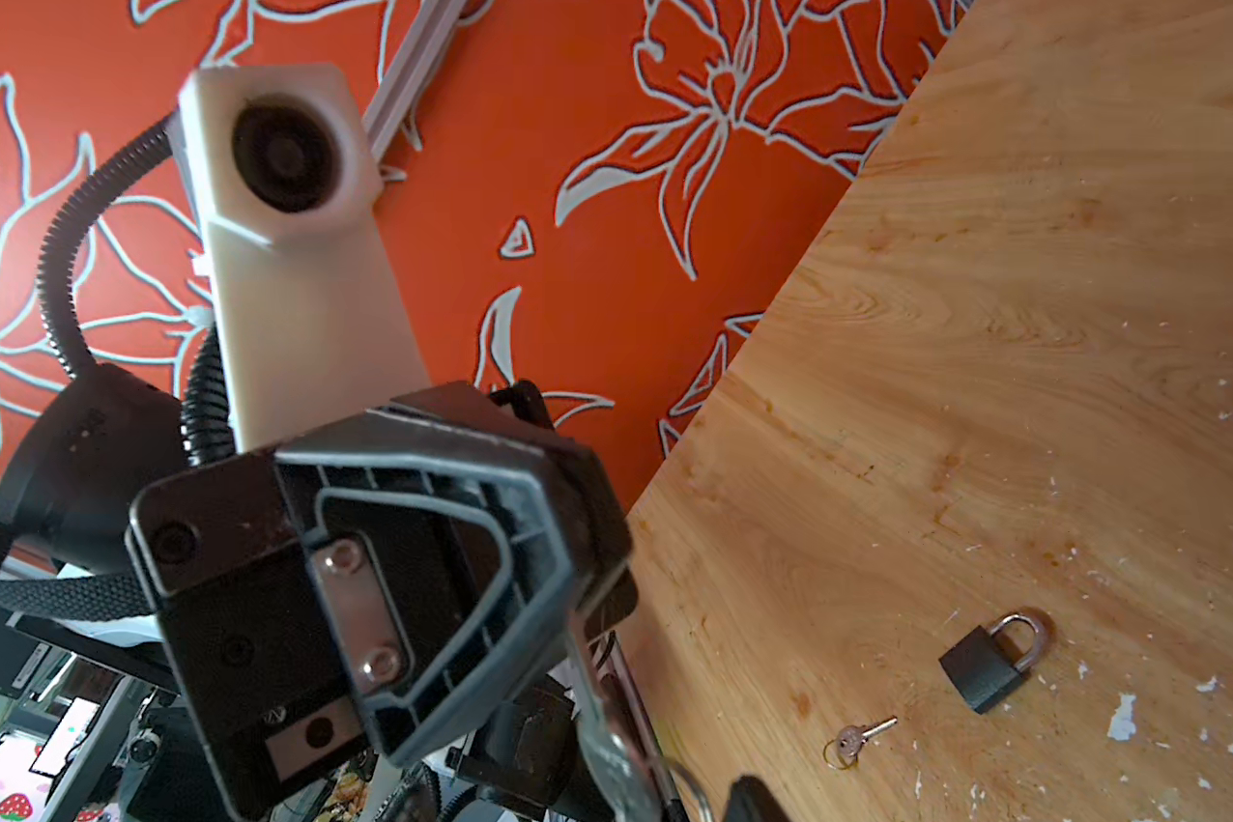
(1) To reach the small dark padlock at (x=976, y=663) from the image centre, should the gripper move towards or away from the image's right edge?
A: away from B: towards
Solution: B
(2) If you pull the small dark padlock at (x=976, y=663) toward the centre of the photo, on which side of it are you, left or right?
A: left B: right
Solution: A
